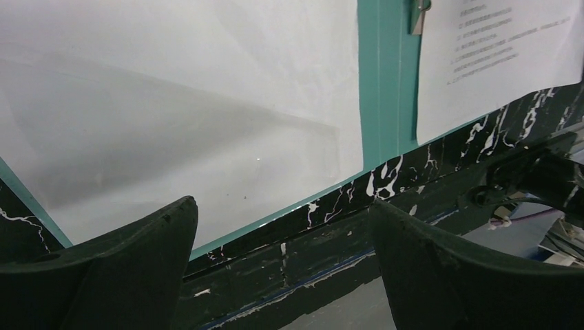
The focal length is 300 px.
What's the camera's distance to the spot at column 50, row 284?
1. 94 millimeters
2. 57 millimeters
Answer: 2.
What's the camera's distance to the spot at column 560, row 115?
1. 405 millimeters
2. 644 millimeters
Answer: 1.
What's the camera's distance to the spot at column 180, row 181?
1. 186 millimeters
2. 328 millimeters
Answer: 1.
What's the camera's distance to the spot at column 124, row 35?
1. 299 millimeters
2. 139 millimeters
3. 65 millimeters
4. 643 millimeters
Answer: 2.
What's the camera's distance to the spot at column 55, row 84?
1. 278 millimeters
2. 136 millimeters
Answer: 2.
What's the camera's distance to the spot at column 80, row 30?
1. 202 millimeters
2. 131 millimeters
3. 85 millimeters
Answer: 2.
